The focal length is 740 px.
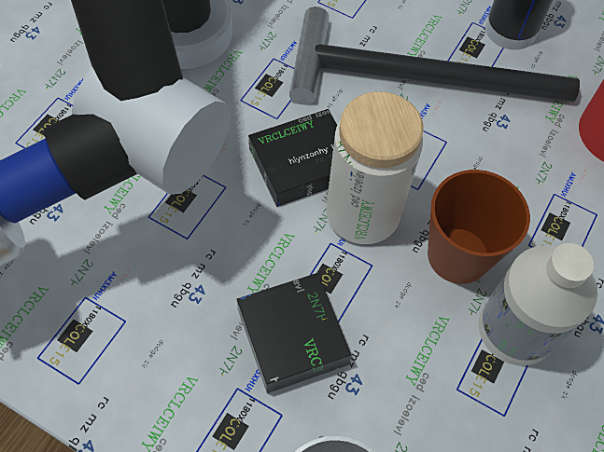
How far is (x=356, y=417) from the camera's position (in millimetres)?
615

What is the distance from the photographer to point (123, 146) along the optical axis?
514mm

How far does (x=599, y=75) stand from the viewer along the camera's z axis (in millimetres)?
792

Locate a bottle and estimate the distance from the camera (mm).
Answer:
(539, 303), 551 mm

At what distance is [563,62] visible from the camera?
2.620ft

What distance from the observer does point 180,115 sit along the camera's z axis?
1.638ft

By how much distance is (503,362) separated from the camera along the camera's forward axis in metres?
0.641

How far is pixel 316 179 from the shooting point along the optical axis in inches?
27.22

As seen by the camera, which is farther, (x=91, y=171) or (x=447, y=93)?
(x=447, y=93)

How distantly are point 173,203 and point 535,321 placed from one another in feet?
1.130

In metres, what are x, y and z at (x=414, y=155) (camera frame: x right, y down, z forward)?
(0.088, -0.056, 0.582)

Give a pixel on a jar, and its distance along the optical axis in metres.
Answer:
(372, 166), 0.571 metres

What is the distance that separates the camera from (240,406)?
61.6 centimetres

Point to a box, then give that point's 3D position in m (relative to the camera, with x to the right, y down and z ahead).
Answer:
(293, 332), at (-0.007, 0.089, 0.618)

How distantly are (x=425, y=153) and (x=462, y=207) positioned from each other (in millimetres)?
92

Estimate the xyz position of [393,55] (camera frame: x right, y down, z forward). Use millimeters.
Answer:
(94, -175, 764)

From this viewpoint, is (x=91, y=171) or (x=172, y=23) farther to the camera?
(x=172, y=23)

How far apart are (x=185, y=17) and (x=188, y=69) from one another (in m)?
0.060

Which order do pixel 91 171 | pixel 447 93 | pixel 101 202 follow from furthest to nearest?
pixel 447 93 → pixel 101 202 → pixel 91 171

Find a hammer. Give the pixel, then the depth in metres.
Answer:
(411, 68), 0.760 metres

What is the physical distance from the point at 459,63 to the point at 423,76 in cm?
3.9
